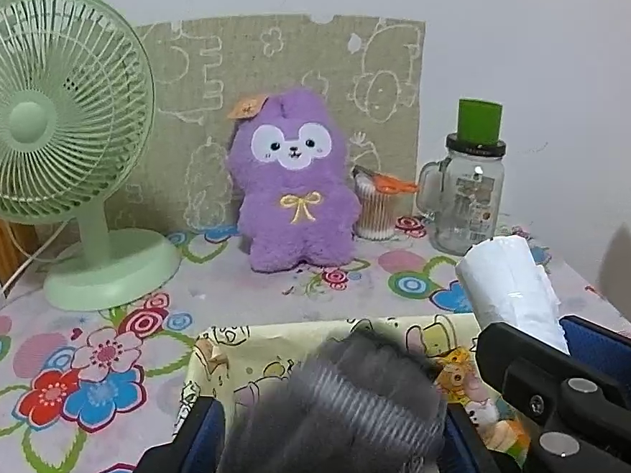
1. If an ultrasonic sensor beside the lens pinged both, which echo would return last: the green lid or the green desk fan?
The green lid.
2. To get the green lid centred in the shot as soon as possible, should the camera turn right or left?
Right.
3. To swap the places of the purple plush toy and the green desk fan, which way in the image must the purple plush toy move, left or right?
Left.
4. Is a rightward sweep from the image centre the one that risks meeting the green lid?
Yes.
5. Which direction, right or left, must x grow across the image so that the green desk fan gets a smaller x than the purple plush toy?
Right.
